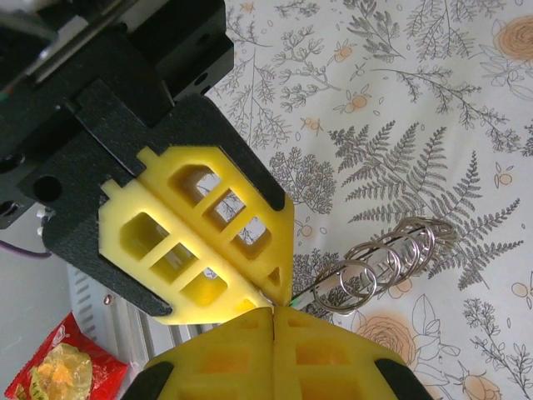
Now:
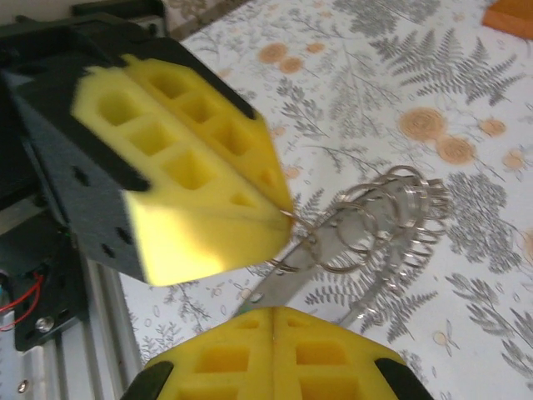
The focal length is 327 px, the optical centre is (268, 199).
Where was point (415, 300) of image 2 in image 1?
[494, 248]
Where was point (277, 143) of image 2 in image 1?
[343, 68]
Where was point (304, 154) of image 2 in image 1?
[373, 80]
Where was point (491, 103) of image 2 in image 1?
out of view
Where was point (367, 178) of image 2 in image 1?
[448, 108]
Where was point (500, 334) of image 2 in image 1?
out of view
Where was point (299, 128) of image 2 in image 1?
[368, 48]
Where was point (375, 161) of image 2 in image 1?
[460, 87]
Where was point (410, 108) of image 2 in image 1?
[515, 16]
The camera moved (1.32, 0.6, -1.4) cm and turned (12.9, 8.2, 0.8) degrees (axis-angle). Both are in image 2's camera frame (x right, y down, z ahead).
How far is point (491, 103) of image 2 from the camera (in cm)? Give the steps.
Match in image 1: out of view, so can't triangulate
Depth ≈ 29.5 cm
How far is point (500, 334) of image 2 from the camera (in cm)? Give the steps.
Match in image 1: out of view, so can't triangulate
Depth ≈ 20.8 cm
